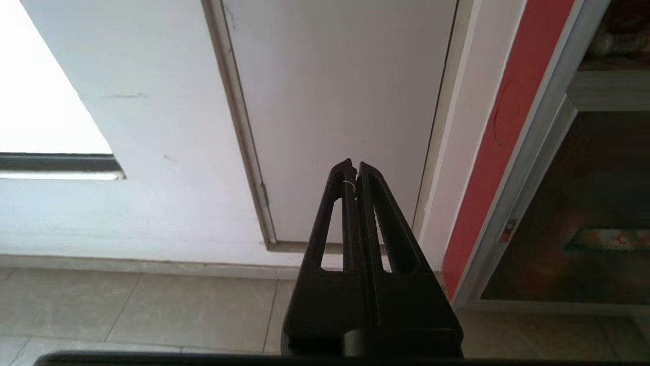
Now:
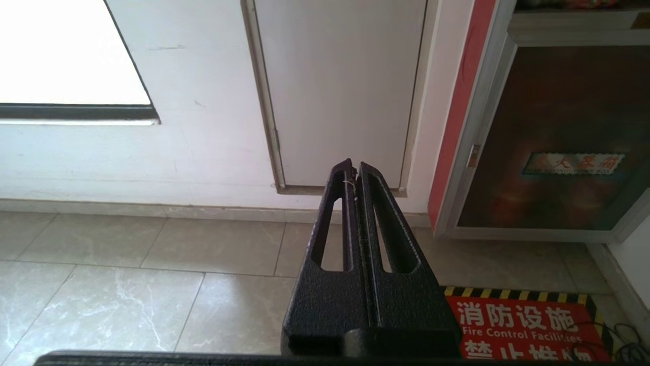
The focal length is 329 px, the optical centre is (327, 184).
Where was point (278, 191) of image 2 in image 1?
[268, 248]
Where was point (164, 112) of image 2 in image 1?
[129, 166]
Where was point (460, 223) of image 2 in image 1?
[484, 296]
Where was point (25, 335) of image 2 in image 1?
out of view
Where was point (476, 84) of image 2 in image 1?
[518, 153]
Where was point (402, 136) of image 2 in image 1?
[414, 192]
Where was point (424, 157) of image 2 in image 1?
[440, 216]
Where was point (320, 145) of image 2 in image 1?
[316, 200]
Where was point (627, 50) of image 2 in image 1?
out of view
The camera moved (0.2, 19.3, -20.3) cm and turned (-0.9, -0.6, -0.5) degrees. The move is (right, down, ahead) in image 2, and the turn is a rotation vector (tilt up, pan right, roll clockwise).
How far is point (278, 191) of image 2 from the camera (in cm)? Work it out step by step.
Same point in image 1: (268, 248)
Lens distortion: small
Corrected for the turn = (268, 248) rotated by (0.9, 0.6, 0.5) degrees = (271, 242)
Shift in y = 242 - 191 = 51 px
Pixels from centre = 242 - 184 = 58 px
Depth = (focal length * move down - pixels from centre * move ahead) / shift = (329 * 19.3 - 58 * (-20.3)) / 51 = (6349.7 - (-1177.4)) / 51 = 7527.1 / 51 = 147.6 cm
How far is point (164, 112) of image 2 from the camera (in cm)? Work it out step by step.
Same point in image 1: (129, 166)
Lens distortion: small
Corrected for the turn = (129, 166) rotated by (0.9, 0.6, 0.5) degrees = (134, 159)
Shift in y = 159 - 112 = 47 px
Pixels from centre = 159 - 184 = -25 px
Depth = (focal length * move down - pixels from centre * move ahead) / shift = (329 * 19.3 - (-25) * (-20.3)) / 47 = (6349.7 - 507.5) / 47 = 5842.2 / 47 = 124.3 cm
